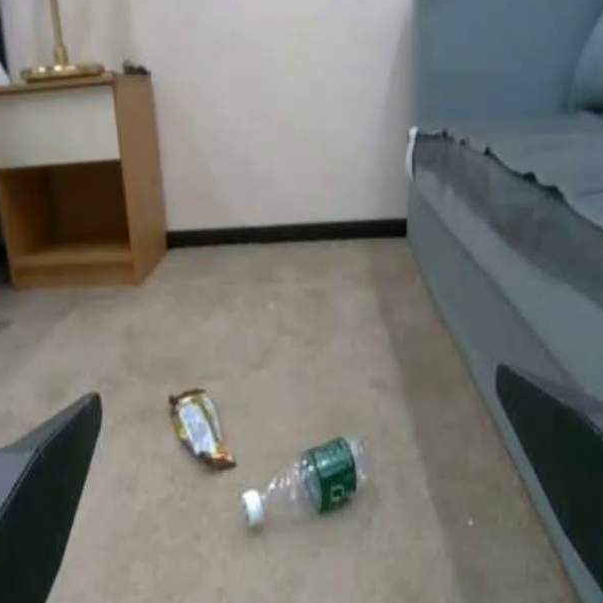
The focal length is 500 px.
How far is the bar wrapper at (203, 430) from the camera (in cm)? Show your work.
Actual size ≈ 6.9 cm
Edge pixels: (179, 439), (220, 424)
Apparent size = √((220 − 179)² + (439 − 424)²) = 44 px
Depth = focal length × actual size ÷ apparent size = 500 × 6.9 ÷ 44 = 78.4 cm
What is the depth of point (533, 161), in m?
0.627
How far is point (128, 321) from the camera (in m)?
1.246
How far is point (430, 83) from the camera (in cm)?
137.9
